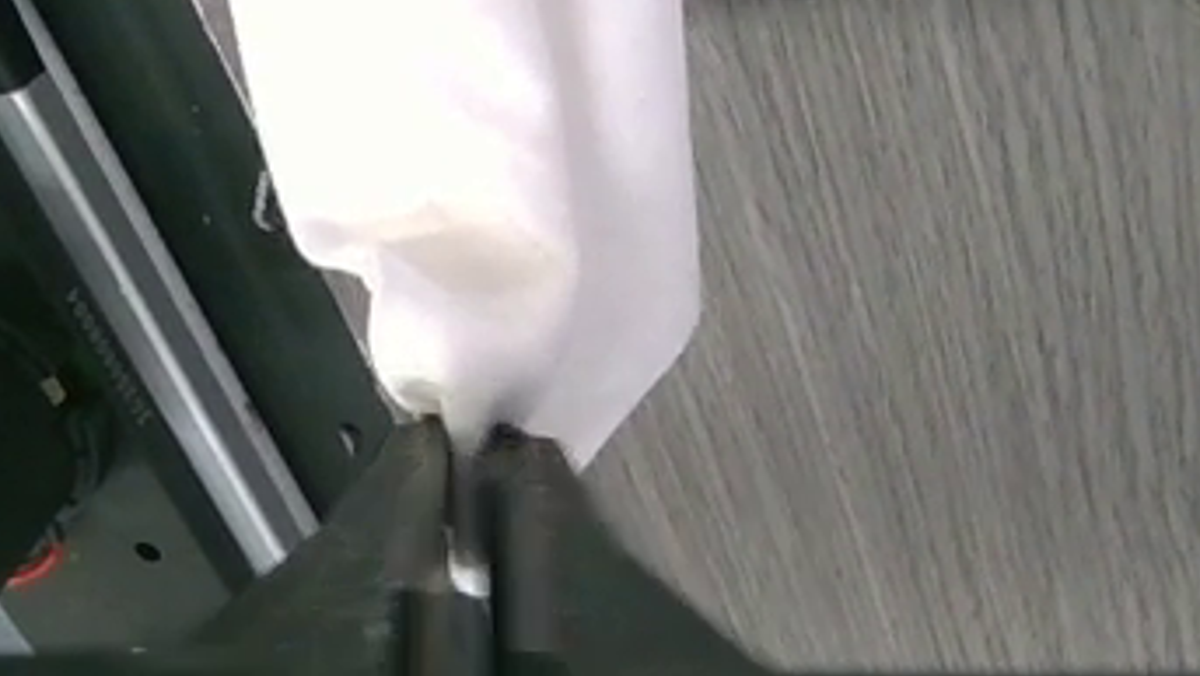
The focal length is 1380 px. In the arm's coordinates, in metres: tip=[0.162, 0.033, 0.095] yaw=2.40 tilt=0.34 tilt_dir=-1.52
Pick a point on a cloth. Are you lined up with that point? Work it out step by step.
Cloth: pixel (481, 15)
Going straight down, the gripper lands at: (476, 462)
Gap right in the image ≈ -0.005 m
Gap up in the image ≈ 0.043 m
Image right, in the arm's axes = (cos(yaw), sin(yaw)) = (cos(2.40), sin(2.40)) = (-0.737, 0.675)
Image up, in the arm's axes = (-sin(yaw), cos(yaw)) = (-0.675, -0.737)
Move = gap right * image right + gap up * image up = -0.005 * (-0.737, 0.675) + 0.043 * (-0.675, -0.737) = (-0.025, -0.035) m
New position = tip + move = (0.162, 0.033) + (-0.025, -0.035) = (0.137, -0.002) m
Length of the move = sqrt((-0.025)^2 + (-0.035)^2) = 0.043 m
Lined up (within 0.02 m)? 0.043 >= 0.02, so no
